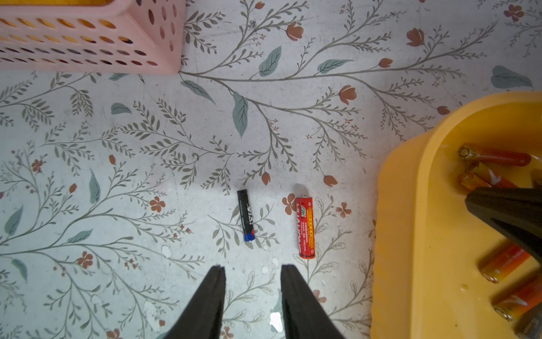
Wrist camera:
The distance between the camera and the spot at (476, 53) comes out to 164 millimetres.
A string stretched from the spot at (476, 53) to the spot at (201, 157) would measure 258 millimetres.
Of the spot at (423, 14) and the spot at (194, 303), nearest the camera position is the spot at (194, 303).
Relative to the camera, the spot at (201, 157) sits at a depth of 186 millimetres.
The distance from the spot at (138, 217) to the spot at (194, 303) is 163 millimetres.
